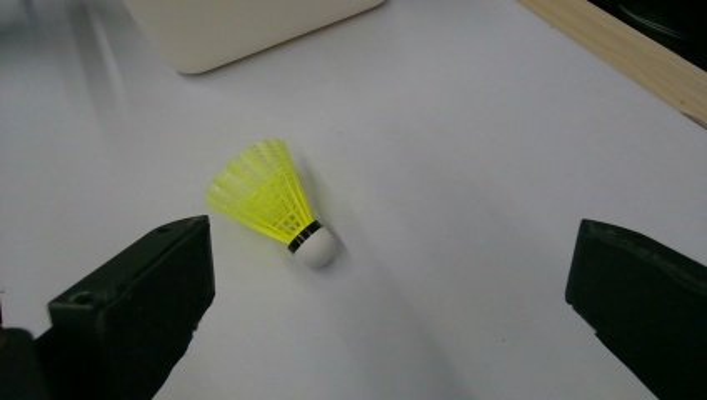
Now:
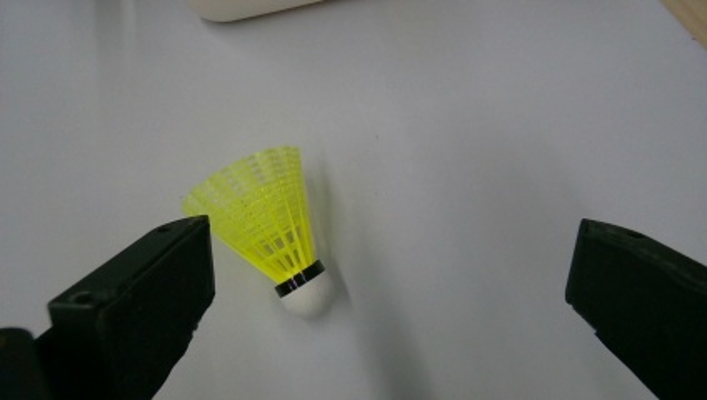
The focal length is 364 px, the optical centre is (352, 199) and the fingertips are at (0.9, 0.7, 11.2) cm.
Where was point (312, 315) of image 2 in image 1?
[320, 264]
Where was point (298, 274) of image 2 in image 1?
[302, 231]
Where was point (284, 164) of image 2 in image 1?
[278, 150]
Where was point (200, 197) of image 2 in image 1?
[221, 182]
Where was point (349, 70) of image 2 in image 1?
[307, 90]
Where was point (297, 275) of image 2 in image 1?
[302, 232]
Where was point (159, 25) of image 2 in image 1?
[143, 84]
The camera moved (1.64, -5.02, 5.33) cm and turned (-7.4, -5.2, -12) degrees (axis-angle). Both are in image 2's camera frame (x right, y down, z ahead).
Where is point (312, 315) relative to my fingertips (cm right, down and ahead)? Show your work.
Same point in image 1: (320, 264)
Lens distortion: small
Corrected for the turn = (320, 264) rotated by (7.4, 5.2, 12) degrees = (345, 212)
Disparity in y = 212 - 315 = -103 px
Pixels from centre = 212 - 199 = 13 px
Depth = (focal length * move down - pixels from centre * move ahead) / disparity = (364 * (-5.02) - 13 * 5.33) / (-103) = (-1827.28 - 69.29) / (-103) = -1896.57 / (-103) = 18.4 cm
Right of the camera = (x - centre x) * depth / focal length = (312 - 352) * 18.4 / 364 = -2.0 cm
Down from the camera = (y - centre y) * depth / focal length = (315 - 199) * 18.4 / 364 = 5.9 cm
From the fingertips = (right, down, depth) - fingertips = (-2.0, 5.9, 18.4) - (0.9, 0.7, 11.2) = (-2.9, 5.2, 7.2) cm
Would the fingertips close on that exact spot? no
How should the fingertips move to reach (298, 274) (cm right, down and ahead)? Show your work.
Same point in image 1: (302, 231)
Lens distortion: small
Corrected for the turn = (302, 231) rotated by (7.4, 5.2, 12) degrees = (335, 177)
Disparity in y = 177 - 274 = -97 px
Pixels from centre = 177 - 199 = -22 px
Depth = (focal length * move down - pixels from centre * move ahead) / disparity = (364 * (-5.02) - (-22) * 5.33) / (-97) = (-1827.28 - (-117.26)) / (-97) = -1710.02 / (-97) = 17.6 cm
Right of the camera = (x - centre x) * depth / focal length = (298 - 352) * 17.6 / 364 = -2.6 cm
Down from the camera = (y - centre y) * depth / focal length = (274 - 199) * 17.6 / 364 = 3.6 cm
From the fingertips = (right, down, depth) - fingertips = (-2.6, 3.6, 17.6) - (0.9, 0.7, 11.2) = (-3.5, 2.9, 6.4) cm
Would the fingertips close on that exact spot? no
